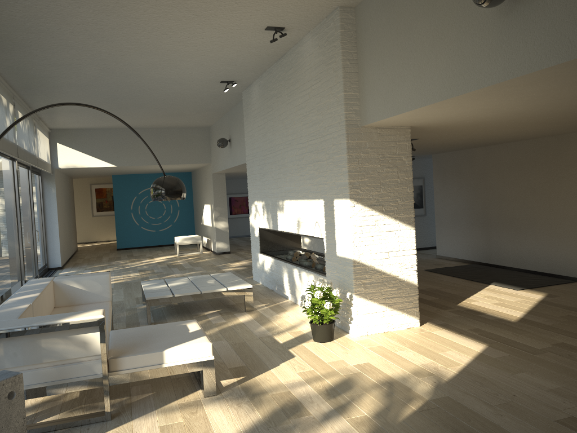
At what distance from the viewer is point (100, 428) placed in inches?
121

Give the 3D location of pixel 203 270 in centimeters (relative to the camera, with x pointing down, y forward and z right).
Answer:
(115, 956, -163)

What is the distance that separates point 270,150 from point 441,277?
3150 millimetres

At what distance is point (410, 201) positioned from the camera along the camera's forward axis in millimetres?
4834

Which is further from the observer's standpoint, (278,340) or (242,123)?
(242,123)

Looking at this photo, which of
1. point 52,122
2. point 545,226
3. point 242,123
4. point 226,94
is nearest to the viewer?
point 545,226

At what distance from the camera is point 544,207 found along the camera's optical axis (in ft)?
23.0

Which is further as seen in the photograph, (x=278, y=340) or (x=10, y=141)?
(x=10, y=141)

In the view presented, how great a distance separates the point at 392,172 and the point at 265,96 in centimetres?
279

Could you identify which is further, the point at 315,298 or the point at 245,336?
the point at 245,336

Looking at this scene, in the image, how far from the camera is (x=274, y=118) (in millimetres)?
6565

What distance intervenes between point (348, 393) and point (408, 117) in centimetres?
227

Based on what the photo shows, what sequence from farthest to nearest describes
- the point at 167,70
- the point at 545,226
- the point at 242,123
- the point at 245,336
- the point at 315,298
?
the point at 242,123 > the point at 545,226 > the point at 167,70 > the point at 245,336 > the point at 315,298

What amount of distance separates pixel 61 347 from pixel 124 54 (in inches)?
145

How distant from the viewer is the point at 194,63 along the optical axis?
6.21 metres

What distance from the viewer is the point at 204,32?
16.7ft

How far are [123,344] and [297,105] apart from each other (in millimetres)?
3321

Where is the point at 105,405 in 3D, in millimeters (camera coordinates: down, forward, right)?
(1231, 3147, -1152)

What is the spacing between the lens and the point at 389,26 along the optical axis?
4.06 metres

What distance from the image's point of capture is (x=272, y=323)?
5306 mm

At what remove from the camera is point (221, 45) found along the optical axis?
553cm

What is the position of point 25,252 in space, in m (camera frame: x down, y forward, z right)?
(0.69, 8.12, -4.27)

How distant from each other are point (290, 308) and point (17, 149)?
4.68 metres
